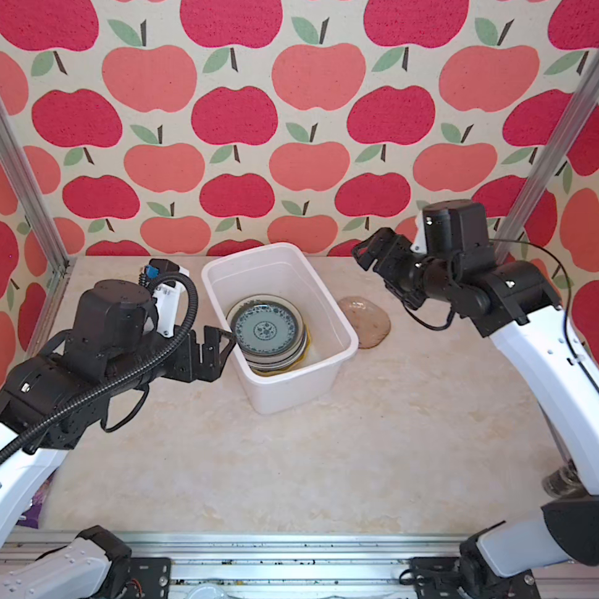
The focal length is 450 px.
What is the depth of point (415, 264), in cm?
60.7
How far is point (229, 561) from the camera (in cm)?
78.8
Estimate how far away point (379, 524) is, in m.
0.817
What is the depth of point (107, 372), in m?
0.462
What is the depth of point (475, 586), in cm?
67.0
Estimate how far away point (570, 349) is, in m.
0.452
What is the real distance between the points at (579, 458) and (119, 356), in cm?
47.5
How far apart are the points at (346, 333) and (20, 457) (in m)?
0.616
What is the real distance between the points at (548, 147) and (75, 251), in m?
1.190
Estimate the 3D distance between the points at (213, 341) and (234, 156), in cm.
63.0
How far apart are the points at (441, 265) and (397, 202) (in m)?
0.623
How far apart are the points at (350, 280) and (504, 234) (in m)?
0.413
